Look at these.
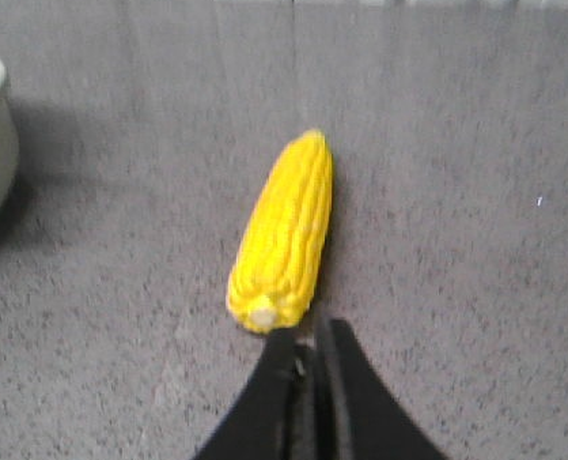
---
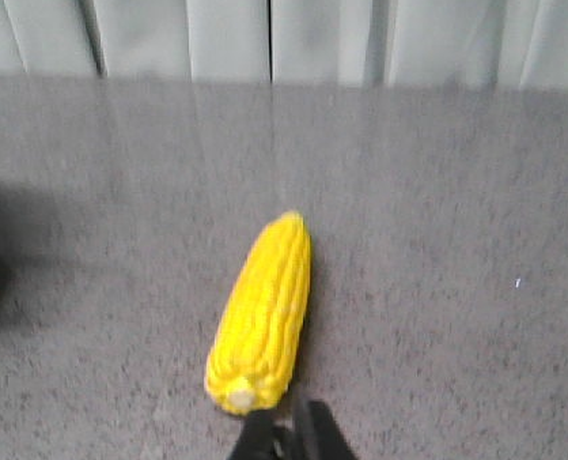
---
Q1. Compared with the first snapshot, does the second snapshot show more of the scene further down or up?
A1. up

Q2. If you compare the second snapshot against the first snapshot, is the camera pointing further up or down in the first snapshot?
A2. down

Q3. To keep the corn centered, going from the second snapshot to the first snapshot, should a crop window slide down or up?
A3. up

